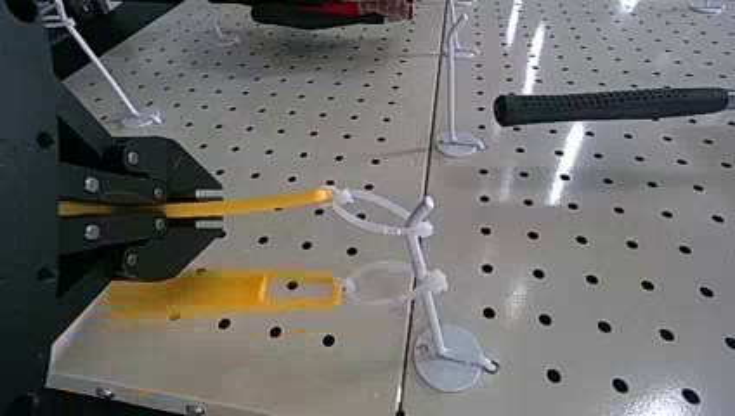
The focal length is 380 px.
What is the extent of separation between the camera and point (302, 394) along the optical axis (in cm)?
17.8

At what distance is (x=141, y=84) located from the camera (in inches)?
15.59

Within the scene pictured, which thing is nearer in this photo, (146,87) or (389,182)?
(389,182)

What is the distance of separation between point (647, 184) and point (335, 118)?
0.249 metres

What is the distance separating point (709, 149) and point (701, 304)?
6.13 inches

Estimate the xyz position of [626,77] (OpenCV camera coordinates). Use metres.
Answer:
(0.256, -0.131, 0.377)

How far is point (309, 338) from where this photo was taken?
0.197 m

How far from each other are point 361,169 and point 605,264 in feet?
0.569

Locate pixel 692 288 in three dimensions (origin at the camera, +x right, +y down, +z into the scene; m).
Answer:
(0.179, 0.046, 0.209)

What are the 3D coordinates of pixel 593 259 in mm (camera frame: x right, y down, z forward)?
(133, 32, 226)

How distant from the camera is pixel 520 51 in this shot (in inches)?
16.74

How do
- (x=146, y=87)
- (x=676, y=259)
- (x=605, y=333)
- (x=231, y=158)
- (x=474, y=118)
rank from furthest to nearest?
(x=146, y=87) > (x=474, y=118) > (x=231, y=158) > (x=676, y=259) > (x=605, y=333)

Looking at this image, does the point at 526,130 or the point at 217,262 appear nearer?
the point at 217,262

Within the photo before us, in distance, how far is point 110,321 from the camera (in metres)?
0.207

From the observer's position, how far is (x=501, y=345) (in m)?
0.192

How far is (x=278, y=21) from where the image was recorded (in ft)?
1.251

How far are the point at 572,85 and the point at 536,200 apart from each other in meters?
0.177

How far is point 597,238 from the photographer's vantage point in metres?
0.236

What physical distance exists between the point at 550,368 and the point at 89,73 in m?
0.520

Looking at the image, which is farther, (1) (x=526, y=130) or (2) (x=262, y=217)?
(1) (x=526, y=130)

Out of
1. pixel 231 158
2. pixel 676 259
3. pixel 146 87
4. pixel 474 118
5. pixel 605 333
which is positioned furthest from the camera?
pixel 146 87

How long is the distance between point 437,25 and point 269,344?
44.2cm

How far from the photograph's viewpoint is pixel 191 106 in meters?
0.360
